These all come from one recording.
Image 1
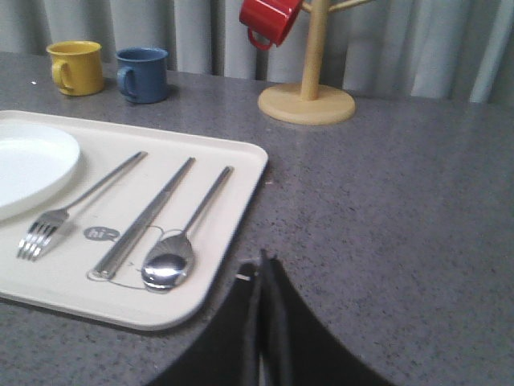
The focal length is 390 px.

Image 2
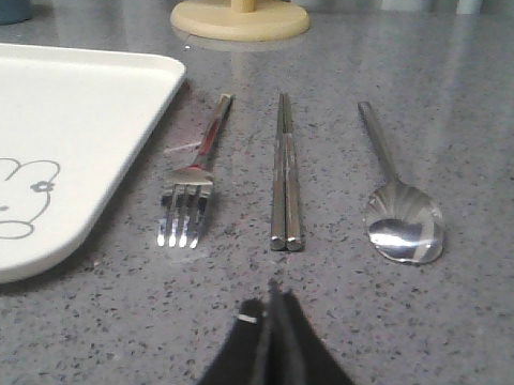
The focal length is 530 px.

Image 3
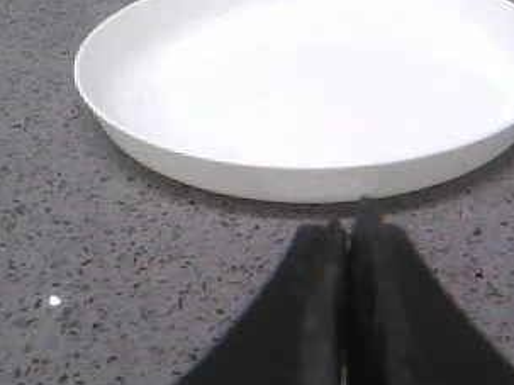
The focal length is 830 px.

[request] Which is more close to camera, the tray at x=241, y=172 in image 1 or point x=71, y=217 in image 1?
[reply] Point x=71, y=217 in image 1.
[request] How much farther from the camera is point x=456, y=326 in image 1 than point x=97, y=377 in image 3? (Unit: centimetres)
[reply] 6.0 centimeters.
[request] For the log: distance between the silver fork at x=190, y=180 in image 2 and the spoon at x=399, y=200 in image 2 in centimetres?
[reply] Approx. 10.5 centimeters.
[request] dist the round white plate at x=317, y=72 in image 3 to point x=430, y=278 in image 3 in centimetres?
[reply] Approx. 25.7 centimeters.
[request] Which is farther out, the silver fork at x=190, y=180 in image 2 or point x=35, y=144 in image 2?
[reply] Point x=35, y=144 in image 2.
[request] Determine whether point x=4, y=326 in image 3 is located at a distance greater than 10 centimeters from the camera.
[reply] Yes.
